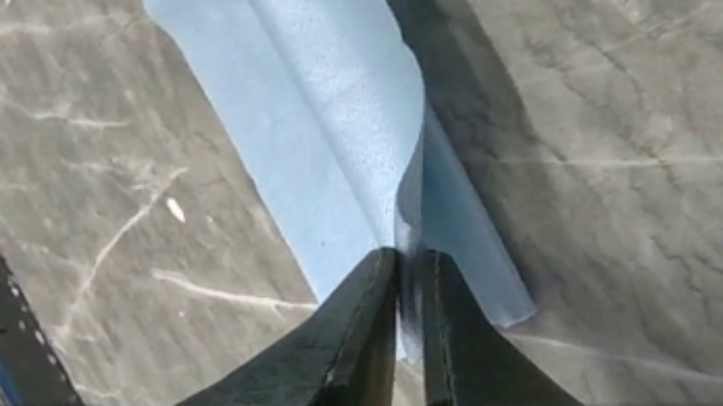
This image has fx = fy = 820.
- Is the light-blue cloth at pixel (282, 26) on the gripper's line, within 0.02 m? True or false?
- False.
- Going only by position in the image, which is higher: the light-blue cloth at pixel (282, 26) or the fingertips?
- In the image, the light-blue cloth at pixel (282, 26) appears higher than the fingertips.
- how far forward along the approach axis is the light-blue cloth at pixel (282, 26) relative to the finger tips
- Estimated 4.5 cm.
